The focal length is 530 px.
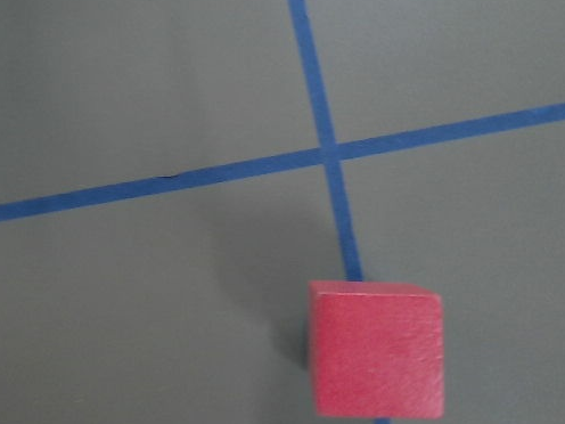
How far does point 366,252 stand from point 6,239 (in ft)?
0.751

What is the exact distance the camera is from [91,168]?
0.336 meters

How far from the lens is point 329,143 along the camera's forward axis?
1.118 feet

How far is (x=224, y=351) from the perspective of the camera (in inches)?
13.28

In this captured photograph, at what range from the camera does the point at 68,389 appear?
0.327 metres

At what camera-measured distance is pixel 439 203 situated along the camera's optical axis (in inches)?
13.52

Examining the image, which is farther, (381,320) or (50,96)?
(50,96)

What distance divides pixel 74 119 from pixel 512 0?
295 millimetres

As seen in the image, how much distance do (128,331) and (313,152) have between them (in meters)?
0.164

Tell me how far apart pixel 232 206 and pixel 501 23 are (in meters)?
0.211

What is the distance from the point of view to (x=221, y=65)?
34.1 cm

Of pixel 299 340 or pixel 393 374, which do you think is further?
pixel 299 340

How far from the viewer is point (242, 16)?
13.45 inches

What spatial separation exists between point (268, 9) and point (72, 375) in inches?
10.41

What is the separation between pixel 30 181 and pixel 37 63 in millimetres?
78

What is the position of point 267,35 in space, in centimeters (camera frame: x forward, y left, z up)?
(34.2, 1.0, 11.5)

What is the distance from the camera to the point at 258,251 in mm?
339

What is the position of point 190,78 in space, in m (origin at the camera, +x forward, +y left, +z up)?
(0.341, 0.060, 0.087)

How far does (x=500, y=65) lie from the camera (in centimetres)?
34.4

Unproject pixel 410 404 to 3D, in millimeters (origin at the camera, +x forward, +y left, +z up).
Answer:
(247, -58, -88)

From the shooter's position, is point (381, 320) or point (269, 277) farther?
point (269, 277)
